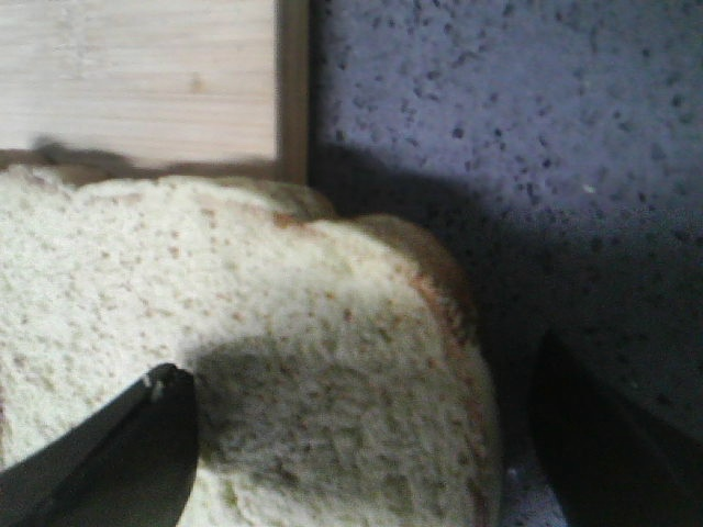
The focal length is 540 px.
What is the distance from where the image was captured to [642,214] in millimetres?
118

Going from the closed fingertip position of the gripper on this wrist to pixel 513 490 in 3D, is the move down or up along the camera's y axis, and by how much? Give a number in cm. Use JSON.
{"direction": "down", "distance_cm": 2.9}

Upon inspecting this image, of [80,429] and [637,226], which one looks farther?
[637,226]

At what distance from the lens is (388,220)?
125 millimetres

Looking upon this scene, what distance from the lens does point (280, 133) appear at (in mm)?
132

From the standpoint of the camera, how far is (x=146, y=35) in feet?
0.458

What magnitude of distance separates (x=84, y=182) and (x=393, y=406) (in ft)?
0.315

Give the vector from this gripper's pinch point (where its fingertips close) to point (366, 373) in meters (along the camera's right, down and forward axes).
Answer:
(0.001, -0.007, -0.006)

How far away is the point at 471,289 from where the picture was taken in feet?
0.435

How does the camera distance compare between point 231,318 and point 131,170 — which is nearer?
point 231,318

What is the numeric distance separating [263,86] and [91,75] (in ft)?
0.179

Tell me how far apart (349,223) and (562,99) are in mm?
56

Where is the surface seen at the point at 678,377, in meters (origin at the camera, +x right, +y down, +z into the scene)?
(0.072, 0.028, 0.120)

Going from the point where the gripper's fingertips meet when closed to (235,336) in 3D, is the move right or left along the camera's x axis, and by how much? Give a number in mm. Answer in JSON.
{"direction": "left", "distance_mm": 28}

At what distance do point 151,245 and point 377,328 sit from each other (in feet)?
0.197

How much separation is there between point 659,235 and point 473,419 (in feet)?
0.187

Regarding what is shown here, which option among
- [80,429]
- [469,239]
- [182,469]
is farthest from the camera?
[469,239]

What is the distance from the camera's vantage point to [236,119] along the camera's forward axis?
134 millimetres

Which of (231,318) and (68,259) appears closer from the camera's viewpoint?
(231,318)

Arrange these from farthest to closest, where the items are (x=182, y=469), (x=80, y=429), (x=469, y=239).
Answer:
(x=469, y=239), (x=182, y=469), (x=80, y=429)

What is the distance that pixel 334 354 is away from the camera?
0.113m

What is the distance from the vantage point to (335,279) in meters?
0.110

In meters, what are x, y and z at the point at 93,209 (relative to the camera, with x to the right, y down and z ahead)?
(-0.063, -0.010, 0.136)

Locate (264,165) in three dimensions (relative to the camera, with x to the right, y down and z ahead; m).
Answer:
(-0.021, -0.021, 0.133)

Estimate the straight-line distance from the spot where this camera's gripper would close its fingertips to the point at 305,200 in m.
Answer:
0.045

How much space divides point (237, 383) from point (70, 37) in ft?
0.346

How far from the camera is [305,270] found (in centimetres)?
11.2
